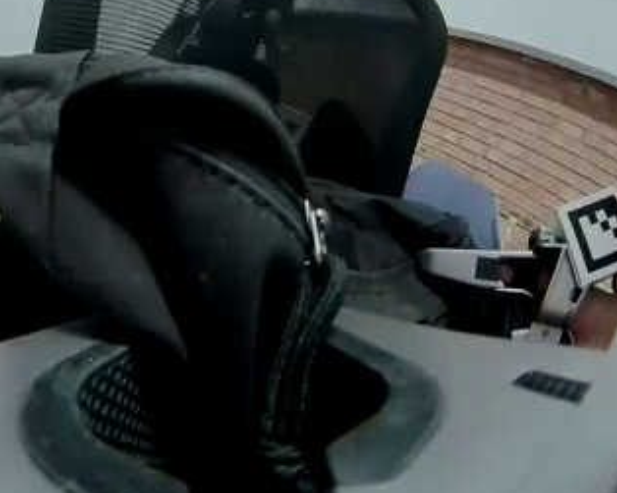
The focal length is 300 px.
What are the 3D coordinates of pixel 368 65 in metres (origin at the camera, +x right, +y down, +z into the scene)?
(0.081, -0.203, 0.311)

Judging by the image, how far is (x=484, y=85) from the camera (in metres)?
1.21

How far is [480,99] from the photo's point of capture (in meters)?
1.23

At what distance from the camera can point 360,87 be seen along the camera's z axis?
1.033 feet

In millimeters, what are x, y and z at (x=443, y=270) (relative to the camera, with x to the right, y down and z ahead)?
(125, 25, 288)

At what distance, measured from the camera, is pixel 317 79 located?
0.27 metres

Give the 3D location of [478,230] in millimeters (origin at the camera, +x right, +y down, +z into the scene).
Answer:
(575, -29, 1015)

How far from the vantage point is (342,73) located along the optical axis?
291 millimetres

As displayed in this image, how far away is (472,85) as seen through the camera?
1238mm

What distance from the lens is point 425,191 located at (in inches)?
41.39

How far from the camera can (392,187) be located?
41.2 centimetres

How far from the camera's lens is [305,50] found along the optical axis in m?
0.25
